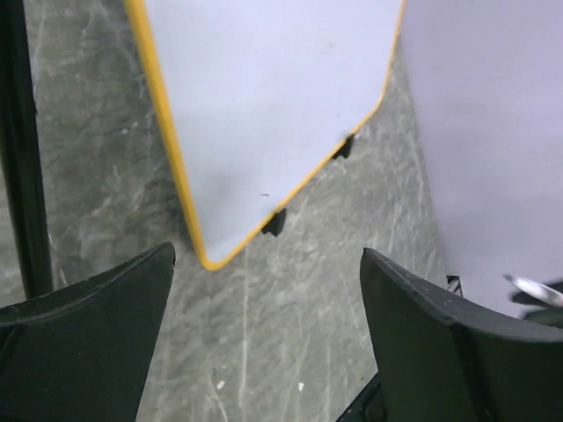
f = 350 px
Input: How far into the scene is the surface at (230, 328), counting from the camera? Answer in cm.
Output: 31
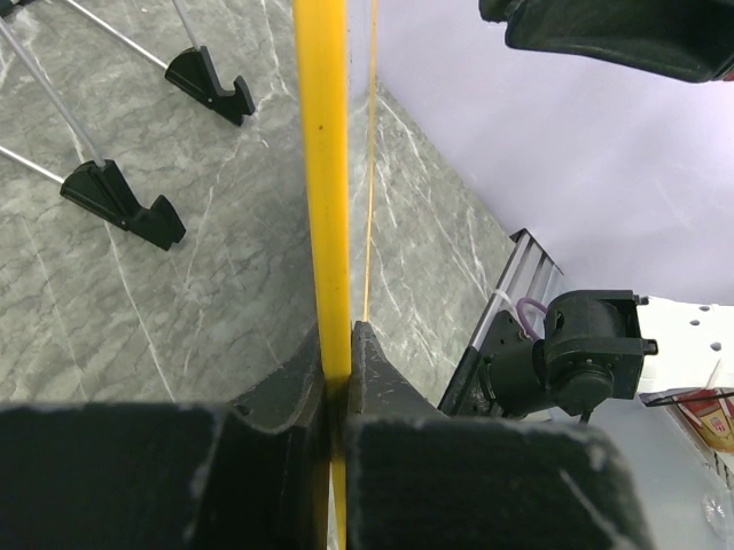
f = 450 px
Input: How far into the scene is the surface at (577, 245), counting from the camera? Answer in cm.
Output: 64
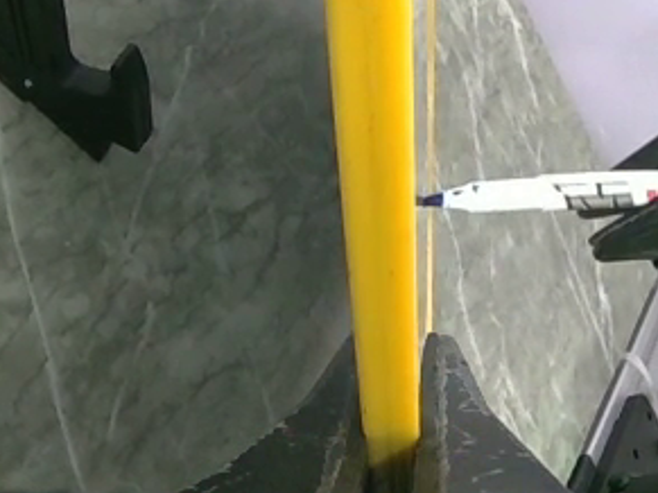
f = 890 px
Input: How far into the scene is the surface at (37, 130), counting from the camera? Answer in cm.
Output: 27
